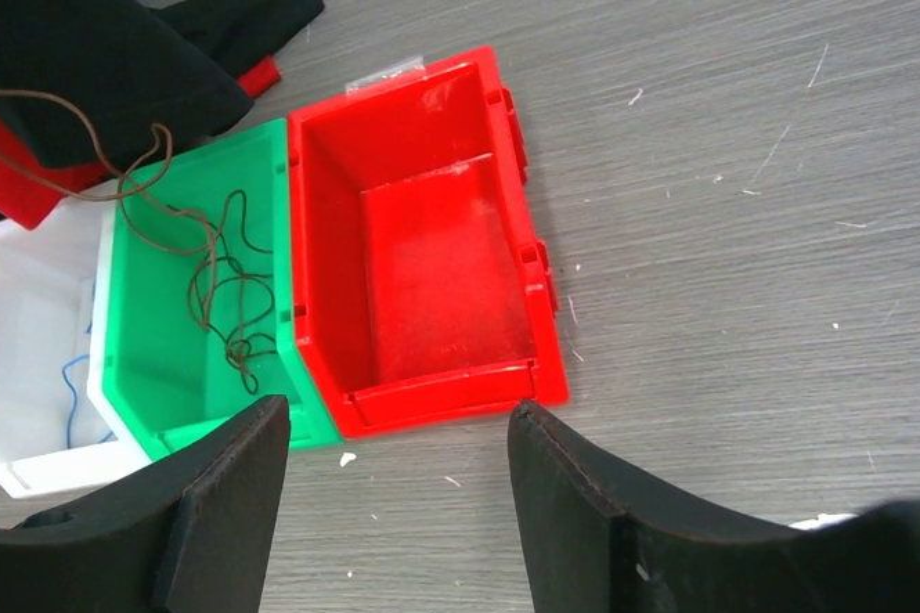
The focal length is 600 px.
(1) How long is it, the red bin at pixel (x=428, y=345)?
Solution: Around 0.181 m long.
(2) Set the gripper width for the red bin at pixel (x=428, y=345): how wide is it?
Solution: It measures about 0.118 m.
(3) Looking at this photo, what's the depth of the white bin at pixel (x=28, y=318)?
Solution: About 0.427 m.
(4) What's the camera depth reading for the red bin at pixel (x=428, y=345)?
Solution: Roughly 0.349 m.
